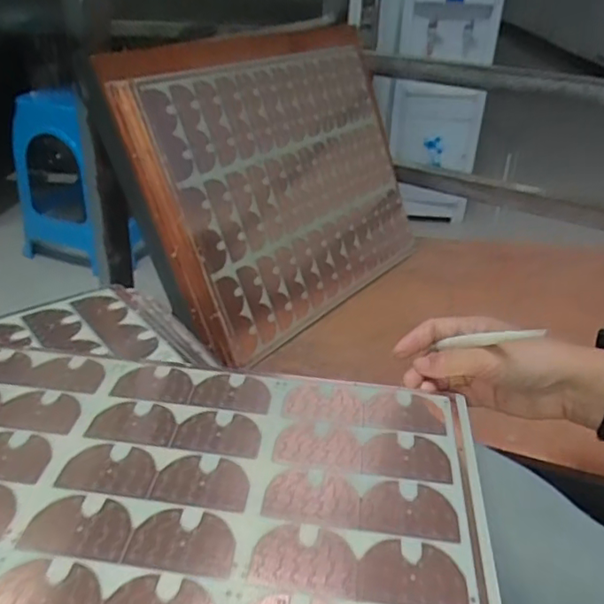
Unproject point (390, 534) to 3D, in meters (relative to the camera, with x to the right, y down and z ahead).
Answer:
(0.051, 0.135, 0.335)

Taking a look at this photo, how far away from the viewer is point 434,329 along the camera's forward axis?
0.46 metres

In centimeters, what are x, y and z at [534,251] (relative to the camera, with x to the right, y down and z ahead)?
(40.9, -8.8, 101.5)

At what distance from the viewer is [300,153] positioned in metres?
0.93

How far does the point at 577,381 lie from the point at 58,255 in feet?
4.98

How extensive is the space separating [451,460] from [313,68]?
0.77 m

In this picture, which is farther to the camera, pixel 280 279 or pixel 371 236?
pixel 371 236

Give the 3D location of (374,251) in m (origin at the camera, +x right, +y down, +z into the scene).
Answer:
(0.131, -0.091, 1.045)

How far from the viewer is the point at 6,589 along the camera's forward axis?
0.29 m

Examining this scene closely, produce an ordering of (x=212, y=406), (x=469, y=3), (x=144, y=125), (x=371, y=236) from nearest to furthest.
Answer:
(x=212, y=406) → (x=144, y=125) → (x=371, y=236) → (x=469, y=3)

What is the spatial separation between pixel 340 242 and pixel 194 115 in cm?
33.1

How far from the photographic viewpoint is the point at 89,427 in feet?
1.29

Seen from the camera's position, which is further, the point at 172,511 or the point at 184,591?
the point at 172,511

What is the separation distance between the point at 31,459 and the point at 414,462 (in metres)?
0.25

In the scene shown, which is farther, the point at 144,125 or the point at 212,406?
the point at 144,125

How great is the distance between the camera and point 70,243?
61.81 inches

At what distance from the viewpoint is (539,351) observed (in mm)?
405

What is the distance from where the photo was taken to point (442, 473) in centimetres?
37.6

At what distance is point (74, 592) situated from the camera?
29.4 cm

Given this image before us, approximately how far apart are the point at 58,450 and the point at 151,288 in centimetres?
43.3

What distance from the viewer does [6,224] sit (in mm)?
1794

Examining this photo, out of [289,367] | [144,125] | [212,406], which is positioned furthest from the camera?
[289,367]

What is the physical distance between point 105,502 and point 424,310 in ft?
2.48
